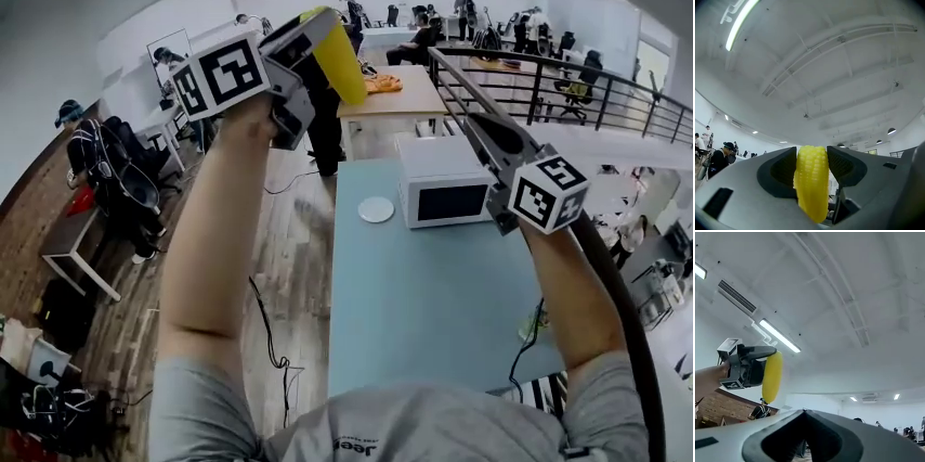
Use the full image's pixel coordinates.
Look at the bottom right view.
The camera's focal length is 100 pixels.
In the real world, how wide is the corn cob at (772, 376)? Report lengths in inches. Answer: 2.0 in
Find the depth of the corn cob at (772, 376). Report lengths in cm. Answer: 27.3 cm
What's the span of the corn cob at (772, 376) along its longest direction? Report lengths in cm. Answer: 15.7 cm
